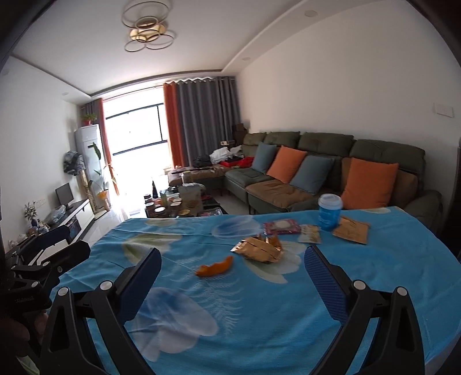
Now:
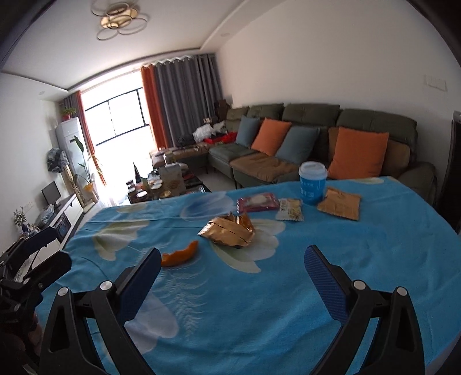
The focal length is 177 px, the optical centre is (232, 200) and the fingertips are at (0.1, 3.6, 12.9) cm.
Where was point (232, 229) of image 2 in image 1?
[263, 247]
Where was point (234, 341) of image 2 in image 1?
[268, 336]
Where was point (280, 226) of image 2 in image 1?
[302, 247]
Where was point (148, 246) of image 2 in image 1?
[183, 258]
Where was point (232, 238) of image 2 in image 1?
[263, 255]
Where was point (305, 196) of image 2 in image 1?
[323, 223]
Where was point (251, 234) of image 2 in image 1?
[280, 252]
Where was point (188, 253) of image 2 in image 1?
[224, 266]
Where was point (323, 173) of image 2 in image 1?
[339, 204]
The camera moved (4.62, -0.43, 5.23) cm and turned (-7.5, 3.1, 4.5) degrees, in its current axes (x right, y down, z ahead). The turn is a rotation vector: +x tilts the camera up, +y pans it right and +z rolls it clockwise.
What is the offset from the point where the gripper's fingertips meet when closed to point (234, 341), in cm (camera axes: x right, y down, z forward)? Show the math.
Match in image 1: (268, 336)
Lens distortion: large, but it has little effect on this depth
With the camera's turn undone = (268, 336) rotated by (7.5, -3.1, -4.5) degrees = (264, 299)
Parallax in y = 299 - 341 = -42 px
Pixels from centre = 299 - 200 = 99 px
Depth = (focal length * move down - pixels from centre * move ahead) / parallax = (177 * (-0.43) - 99 * 5.23) / (-42) = (-76.11 - 517.77) / (-42) = -593.88 / (-42) = 14.1 cm
Right of the camera ~ 0.3 cm
Down from the camera ~ 14.6 cm
From the fingertips = (right, down, depth) - fingertips = (0.3, 14.6, 14.1) - (0.1, 3.6, 12.9) = (0.2, 11.0, 1.2) cm
Between the fingers? no
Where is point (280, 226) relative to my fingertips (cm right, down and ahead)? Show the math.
Match in image 1: (302, 247)
Lens distortion: too large to triangulate
Estimated depth ~ 29.9 cm
Right of the camera ~ 8.4 cm
Down from the camera ~ 4.6 cm
From the fingertips = (right, down, depth) - fingertips = (8.4, 4.6, 29.9) - (0.1, 3.6, 12.9) = (8.3, 1.0, 17.0) cm
Between the fingers? no
